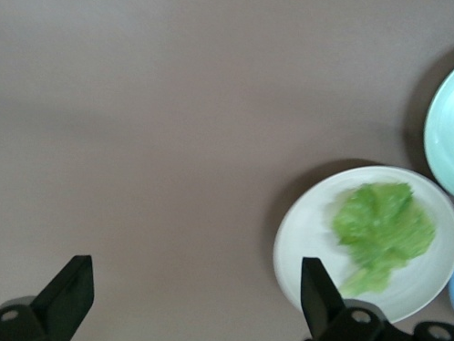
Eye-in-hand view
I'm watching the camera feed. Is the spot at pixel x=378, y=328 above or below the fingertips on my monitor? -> In the shot, the spot at pixel x=378, y=328 is below the fingertips.
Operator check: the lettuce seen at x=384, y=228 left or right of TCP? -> For alignment with the lettuce seen at x=384, y=228, the direction of travel is right.
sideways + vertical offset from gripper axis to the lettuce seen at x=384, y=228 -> To center the lettuce seen at x=384, y=228 on the tool axis, the gripper moves 0.214 m to the right and 0.066 m down.
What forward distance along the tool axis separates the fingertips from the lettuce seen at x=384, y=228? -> Measured along the approach axis, the fingertips are short of the lettuce seen at x=384, y=228 by 0.266 m.
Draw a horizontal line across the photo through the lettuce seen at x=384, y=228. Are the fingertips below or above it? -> In the photo, the fingertips are below the lettuce seen at x=384, y=228.
